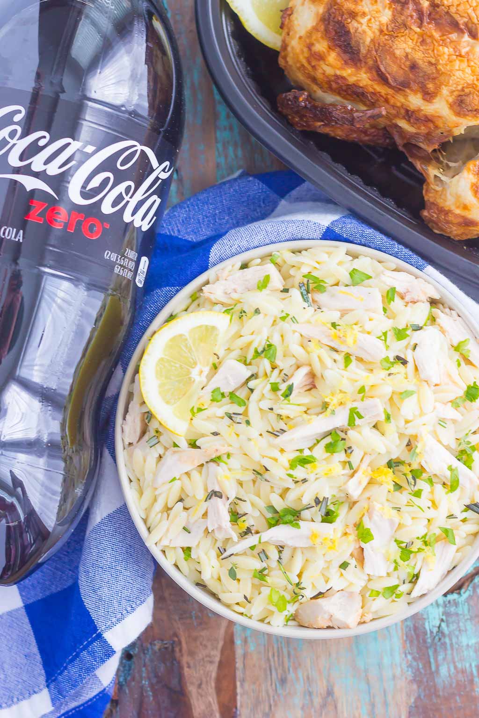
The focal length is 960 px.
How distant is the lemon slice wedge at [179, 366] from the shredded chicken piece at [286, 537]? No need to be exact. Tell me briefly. It's about 10 centimetres.
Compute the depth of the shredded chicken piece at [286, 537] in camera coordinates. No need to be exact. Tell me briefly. Somewhere near 47 centimetres.
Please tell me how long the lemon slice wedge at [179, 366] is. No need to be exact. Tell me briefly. Somewhere around 6 centimetres.
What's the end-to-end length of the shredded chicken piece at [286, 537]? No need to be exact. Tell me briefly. Roughly 6 centimetres at its longest.
